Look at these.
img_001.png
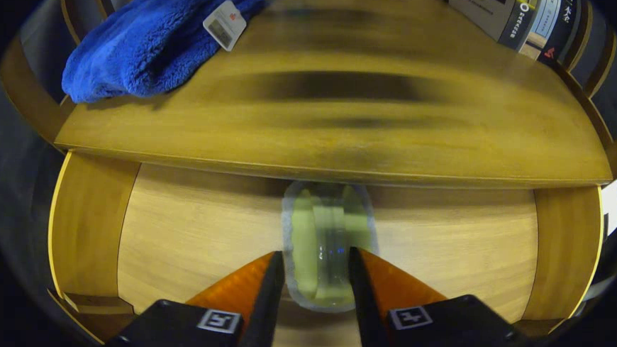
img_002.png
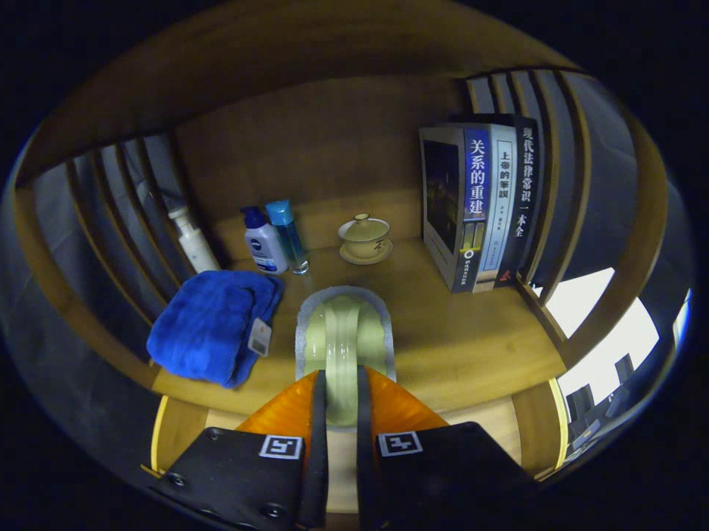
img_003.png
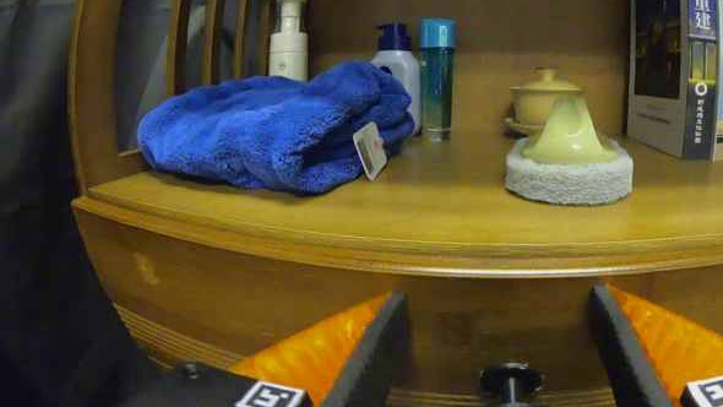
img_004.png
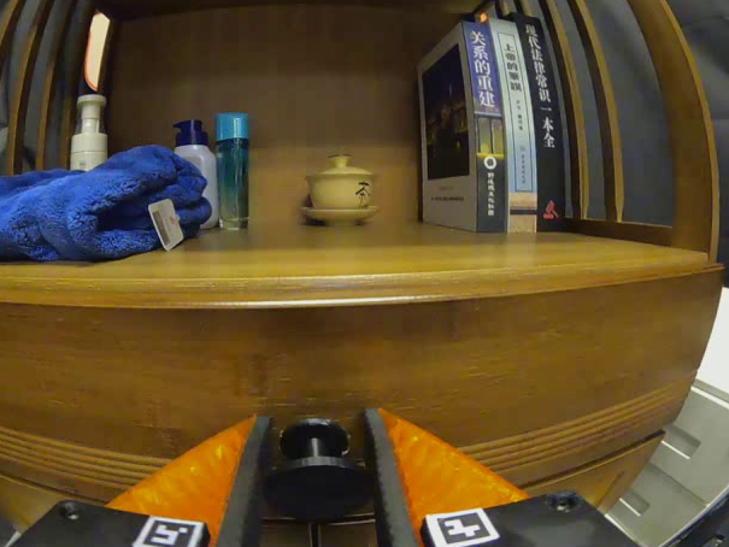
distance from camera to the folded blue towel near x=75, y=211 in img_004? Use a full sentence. The folded blue towel near x=75, y=211 in img_004 appears at a camera distance of 0.16 metres.
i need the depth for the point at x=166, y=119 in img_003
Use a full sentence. Relative to the camera, the point at x=166, y=119 in img_003 sits at a depth of 0.28 metres.
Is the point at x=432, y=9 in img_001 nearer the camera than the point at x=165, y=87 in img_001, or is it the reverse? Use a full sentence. Of the point at x=432, y=9 in img_001 and the point at x=165, y=87 in img_001, nearest the camera position is the point at x=165, y=87 in img_001.
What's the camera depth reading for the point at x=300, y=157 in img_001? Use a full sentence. The point at x=300, y=157 in img_001 sits 0.11 metres from the camera.
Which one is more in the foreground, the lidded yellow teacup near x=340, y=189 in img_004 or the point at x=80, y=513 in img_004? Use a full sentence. Looking at the lidded yellow teacup near x=340, y=189 in img_004 and the point at x=80, y=513 in img_004, what sits nearer the lens is the point at x=80, y=513 in img_004.
